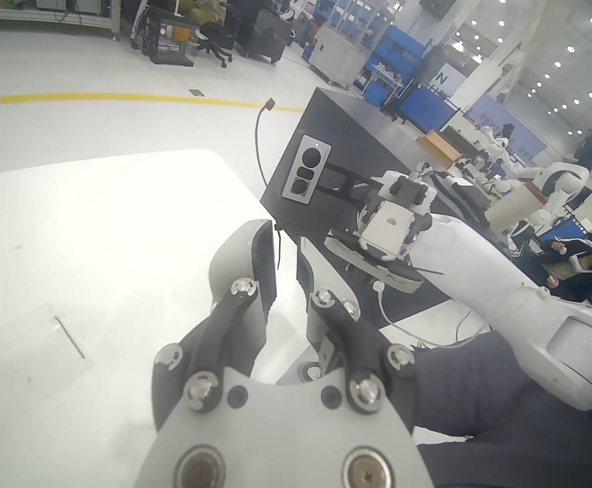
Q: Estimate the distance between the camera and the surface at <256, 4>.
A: 2.95 m.
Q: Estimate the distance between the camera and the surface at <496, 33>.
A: 3.87 m.
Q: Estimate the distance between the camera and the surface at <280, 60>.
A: 4.23 m.
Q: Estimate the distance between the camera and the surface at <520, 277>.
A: 0.26 m.
